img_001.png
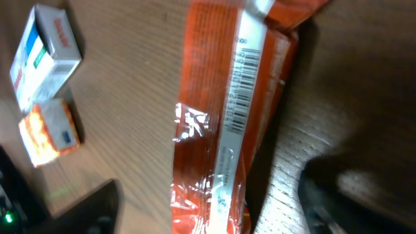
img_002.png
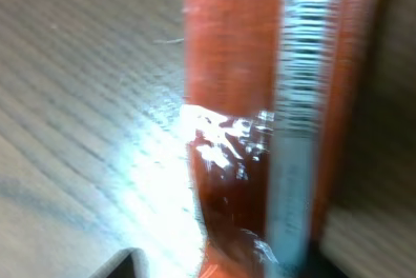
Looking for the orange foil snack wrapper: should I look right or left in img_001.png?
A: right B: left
B
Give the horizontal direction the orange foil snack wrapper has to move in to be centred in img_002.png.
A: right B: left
B
